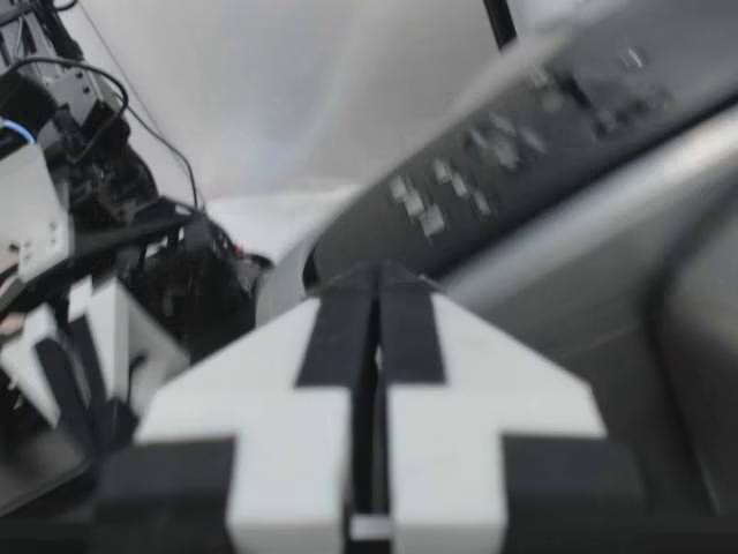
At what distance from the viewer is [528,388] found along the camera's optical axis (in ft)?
0.237

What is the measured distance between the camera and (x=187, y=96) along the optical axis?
0.916 metres

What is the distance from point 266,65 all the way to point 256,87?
0.035m

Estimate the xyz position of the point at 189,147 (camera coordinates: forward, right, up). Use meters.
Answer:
(0.973, -0.233, 0.186)

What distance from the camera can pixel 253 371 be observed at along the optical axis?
77 millimetres

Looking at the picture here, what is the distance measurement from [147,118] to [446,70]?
403 mm

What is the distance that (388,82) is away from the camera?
0.834 m

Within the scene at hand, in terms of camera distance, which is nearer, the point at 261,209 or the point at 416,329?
the point at 416,329

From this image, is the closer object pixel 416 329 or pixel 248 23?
pixel 416 329

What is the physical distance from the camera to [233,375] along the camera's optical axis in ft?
0.248

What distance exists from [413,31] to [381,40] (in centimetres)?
3.8

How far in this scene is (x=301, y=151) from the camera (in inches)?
36.63

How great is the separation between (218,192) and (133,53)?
0.210 metres

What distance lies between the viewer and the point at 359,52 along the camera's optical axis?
819mm

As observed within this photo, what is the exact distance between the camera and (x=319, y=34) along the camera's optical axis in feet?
2.677

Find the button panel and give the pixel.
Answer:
(450, 196)

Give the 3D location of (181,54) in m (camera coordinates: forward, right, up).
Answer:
(0.877, -0.220, 0.278)
